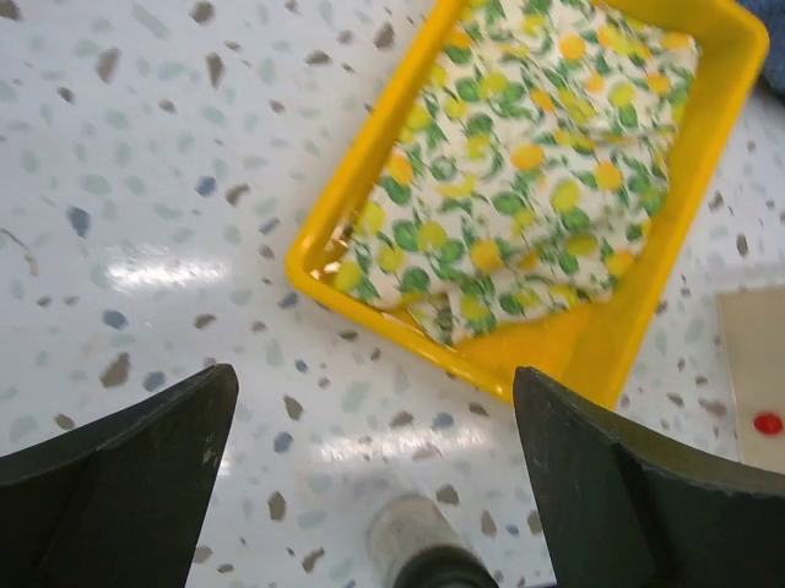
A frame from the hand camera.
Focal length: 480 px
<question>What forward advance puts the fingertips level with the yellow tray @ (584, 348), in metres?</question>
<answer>About 0.143 m, forward only.</answer>
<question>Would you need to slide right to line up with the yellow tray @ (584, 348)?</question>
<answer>Yes</answer>
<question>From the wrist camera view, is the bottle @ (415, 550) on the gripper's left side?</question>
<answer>No</answer>
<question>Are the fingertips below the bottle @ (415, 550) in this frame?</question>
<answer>No.</answer>
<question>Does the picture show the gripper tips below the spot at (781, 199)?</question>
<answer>Yes.</answer>
